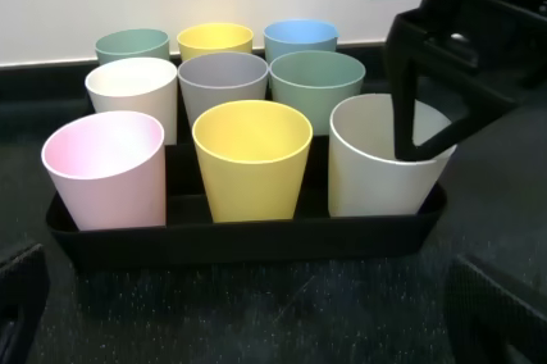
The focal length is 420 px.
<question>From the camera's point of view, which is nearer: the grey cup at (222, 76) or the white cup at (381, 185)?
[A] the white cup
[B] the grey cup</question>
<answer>A</answer>
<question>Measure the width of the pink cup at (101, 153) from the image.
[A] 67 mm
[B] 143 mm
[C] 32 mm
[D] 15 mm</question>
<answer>A</answer>
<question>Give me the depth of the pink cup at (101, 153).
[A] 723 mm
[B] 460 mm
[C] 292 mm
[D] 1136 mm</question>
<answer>C</answer>
